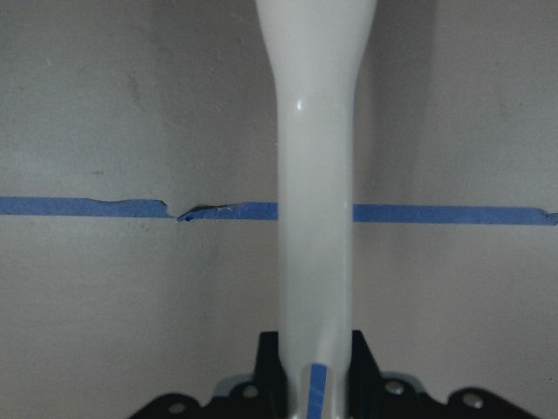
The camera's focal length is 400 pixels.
[INFO] the surface at [186, 25] camera depth: 0.166 m
[INFO] measured depth of the surface at [369, 295]: 0.228 m
[INFO] measured depth of the surface at [287, 266]: 0.130 m
[INFO] distance camera to the surface at [52, 13]: 0.164 m
[INFO] the surface at [328, 22] vs the surface at [485, 80] closest: The surface at [328, 22]
[INFO] depth to the surface at [115, 27]: 0.166 m
[INFO] d(the surface at [52, 13], the surface at [115, 27]): 0.025 m
[INFO] the surface at [287, 266] to the surface at [186, 25] dist: 0.109 m
